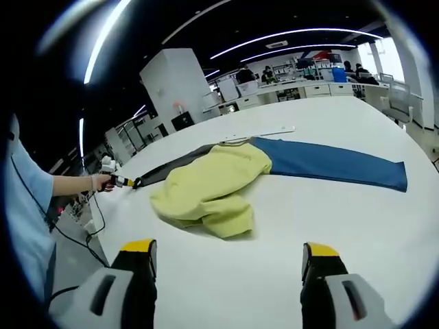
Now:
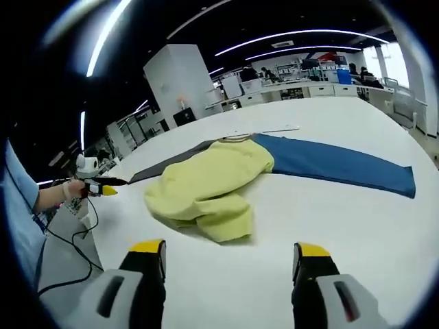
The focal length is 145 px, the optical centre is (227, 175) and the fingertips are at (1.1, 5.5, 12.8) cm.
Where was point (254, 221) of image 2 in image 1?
[255, 218]
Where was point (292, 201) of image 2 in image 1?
[289, 199]
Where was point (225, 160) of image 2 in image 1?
[225, 163]
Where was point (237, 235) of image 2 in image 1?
[239, 231]
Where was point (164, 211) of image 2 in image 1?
[170, 212]
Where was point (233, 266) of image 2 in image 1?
[236, 258]
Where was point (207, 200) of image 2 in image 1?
[211, 201]
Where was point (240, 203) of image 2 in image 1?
[241, 203]
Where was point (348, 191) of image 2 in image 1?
[343, 188]
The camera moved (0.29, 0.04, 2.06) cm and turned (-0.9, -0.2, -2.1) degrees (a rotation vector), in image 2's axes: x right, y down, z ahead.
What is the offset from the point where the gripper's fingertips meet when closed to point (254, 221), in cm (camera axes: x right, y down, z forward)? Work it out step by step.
Same point in image 1: (255, 218)
Lens distortion: small
With the camera's turn undone = (255, 218) rotated by (0.9, 0.2, 2.1) degrees = (254, 217)
Shift in y = 217 - 221 = -4 px, too small to triangulate
Depth ~ 19.1 cm
Right of the camera ~ 3.9 cm
Down from the camera ~ 6.5 cm
From the fingertips = (right, down, depth) - fingertips = (3.9, 6.5, 19.1) - (1.1, 5.5, 12.8) = (2.8, 1.0, 6.3) cm
Between the fingers? no
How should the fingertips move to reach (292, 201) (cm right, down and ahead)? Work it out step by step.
Same point in image 1: (289, 199)
Lens distortion: small
With the camera's turn undone = (289, 199) rotated by (0.9, 0.2, 2.1) degrees = (289, 199)
Shift in x = 289 - 292 = -3 px, too small to triangulate
Depth ~ 19.5 cm
Right of the camera ~ 9.6 cm
Down from the camera ~ 3.8 cm
From the fingertips = (right, down, depth) - fingertips = (9.6, 3.8, 19.5) - (1.1, 5.5, 12.8) = (8.5, -1.7, 6.7) cm
Between the fingers? no
